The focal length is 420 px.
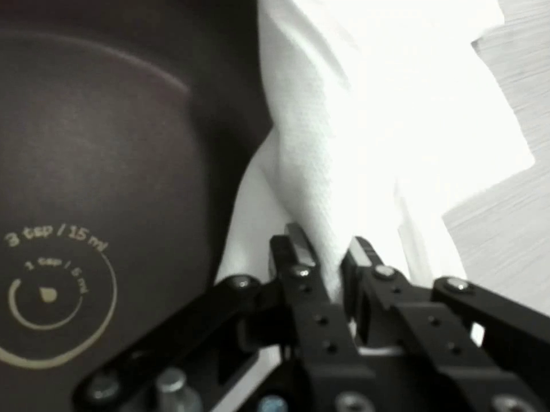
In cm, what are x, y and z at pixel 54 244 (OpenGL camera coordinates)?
(-9.8, -1.7, -17.9)

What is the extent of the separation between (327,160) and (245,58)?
8.7cm

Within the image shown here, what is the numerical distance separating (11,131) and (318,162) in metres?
0.133

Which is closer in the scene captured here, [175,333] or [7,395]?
[175,333]

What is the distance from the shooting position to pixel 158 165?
0.203 m

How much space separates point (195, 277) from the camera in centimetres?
20.7

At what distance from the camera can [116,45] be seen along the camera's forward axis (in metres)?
0.197

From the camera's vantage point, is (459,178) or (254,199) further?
(459,178)

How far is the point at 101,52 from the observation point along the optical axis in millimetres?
195

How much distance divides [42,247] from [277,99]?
0.393 feet

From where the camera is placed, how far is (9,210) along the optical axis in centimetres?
17.2

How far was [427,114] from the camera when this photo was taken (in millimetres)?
270

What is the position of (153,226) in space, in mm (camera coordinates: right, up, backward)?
(-59, -10, -200)

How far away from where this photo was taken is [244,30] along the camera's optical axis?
20.0 centimetres

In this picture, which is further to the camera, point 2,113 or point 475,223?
point 475,223

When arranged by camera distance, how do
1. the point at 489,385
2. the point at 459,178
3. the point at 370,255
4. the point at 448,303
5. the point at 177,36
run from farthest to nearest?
the point at 459,178
the point at 177,36
the point at 370,255
the point at 448,303
the point at 489,385

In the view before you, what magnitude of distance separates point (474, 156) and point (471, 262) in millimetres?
72

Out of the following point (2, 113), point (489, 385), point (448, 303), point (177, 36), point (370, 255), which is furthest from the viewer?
point (177, 36)

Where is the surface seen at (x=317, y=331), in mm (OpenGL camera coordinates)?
(9, -28, -95)

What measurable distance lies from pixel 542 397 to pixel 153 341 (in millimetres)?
93

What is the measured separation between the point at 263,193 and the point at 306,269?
0.057 m

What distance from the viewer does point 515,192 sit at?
32.4 centimetres

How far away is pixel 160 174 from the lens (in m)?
0.203
